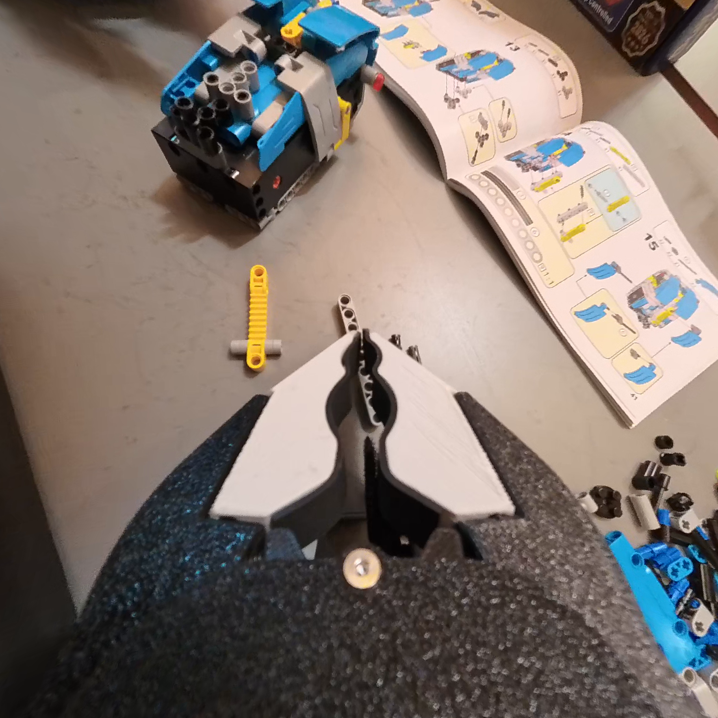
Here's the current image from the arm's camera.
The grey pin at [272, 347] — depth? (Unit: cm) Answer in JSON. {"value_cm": 15.9}
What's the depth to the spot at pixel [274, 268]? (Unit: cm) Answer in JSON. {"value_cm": 17.9}
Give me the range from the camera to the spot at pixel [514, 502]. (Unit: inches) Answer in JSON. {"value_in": 2.5}
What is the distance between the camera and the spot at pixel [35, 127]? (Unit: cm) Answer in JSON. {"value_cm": 18.6}
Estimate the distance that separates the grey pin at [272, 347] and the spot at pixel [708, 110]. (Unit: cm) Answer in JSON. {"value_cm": 41.0}
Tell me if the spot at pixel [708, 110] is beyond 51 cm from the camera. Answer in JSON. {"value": false}
